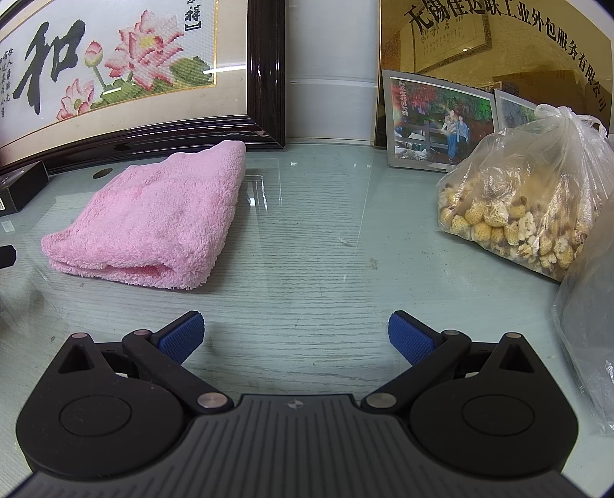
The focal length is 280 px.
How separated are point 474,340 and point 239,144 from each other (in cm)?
26.4

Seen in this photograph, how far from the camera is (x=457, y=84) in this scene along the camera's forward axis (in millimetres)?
307

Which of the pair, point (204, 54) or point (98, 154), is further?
point (98, 154)

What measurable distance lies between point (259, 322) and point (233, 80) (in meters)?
0.314

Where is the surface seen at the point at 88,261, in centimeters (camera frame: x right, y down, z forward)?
(-14.7, 0.8, 16.2)

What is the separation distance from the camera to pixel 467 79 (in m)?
0.304

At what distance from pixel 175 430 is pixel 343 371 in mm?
107

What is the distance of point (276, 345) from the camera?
0.149 meters

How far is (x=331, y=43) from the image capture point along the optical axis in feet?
1.093

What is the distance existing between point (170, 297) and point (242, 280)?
0.050 m

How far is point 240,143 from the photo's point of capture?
273 millimetres

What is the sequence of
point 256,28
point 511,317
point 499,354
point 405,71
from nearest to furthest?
1. point 499,354
2. point 511,317
3. point 256,28
4. point 405,71

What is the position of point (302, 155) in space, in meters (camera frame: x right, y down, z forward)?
(0.007, -0.122, 0.351)

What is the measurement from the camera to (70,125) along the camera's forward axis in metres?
0.336

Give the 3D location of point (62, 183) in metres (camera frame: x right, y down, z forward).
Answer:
(-0.380, -0.109, 0.335)

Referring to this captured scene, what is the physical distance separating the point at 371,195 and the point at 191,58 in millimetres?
300

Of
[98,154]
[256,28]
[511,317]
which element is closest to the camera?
[511,317]

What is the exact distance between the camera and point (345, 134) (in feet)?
1.354

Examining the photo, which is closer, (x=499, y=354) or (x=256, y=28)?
(x=499, y=354)

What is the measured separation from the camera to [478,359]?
7.6 centimetres

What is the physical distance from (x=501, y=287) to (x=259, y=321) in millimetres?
176

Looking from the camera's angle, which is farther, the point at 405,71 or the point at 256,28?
the point at 405,71

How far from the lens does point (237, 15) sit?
10.75 inches
